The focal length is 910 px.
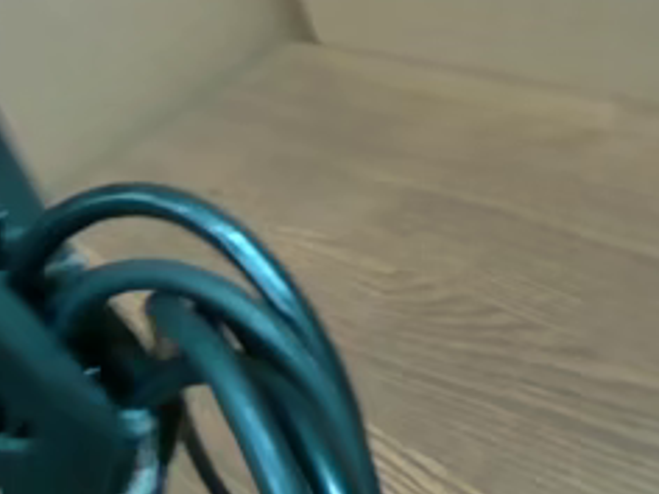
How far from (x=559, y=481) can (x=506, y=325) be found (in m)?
0.138

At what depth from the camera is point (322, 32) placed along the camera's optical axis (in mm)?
1088

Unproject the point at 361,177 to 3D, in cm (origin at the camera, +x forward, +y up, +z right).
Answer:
(81.7, 6.1, 3.1)

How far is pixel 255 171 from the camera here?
89.6 centimetres

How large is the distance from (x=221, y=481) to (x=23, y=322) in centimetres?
45.7

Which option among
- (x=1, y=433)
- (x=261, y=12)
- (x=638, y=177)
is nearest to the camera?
(x=1, y=433)

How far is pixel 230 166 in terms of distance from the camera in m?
0.926

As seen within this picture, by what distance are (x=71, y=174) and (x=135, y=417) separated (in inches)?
37.28

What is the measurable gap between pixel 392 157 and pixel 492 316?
0.259 meters

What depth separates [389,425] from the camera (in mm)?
559

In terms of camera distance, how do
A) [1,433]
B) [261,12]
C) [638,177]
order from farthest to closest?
[261,12]
[638,177]
[1,433]

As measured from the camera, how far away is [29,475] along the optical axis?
0.441 feet

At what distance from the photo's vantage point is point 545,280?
2.031 ft

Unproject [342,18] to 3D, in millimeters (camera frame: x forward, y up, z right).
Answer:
(1037, 253, 17)

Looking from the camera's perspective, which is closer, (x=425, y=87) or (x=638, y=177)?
(x=638, y=177)

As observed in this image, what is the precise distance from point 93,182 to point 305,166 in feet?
0.872

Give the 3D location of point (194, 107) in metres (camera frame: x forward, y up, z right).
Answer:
(1.079, 0.159, -0.153)

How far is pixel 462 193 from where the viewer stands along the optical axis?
2.427ft

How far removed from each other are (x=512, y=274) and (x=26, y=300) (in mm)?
523

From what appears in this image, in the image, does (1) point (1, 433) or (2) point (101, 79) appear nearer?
(1) point (1, 433)

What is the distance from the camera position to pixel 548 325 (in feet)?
1.908

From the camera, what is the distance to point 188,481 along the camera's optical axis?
58.4 cm
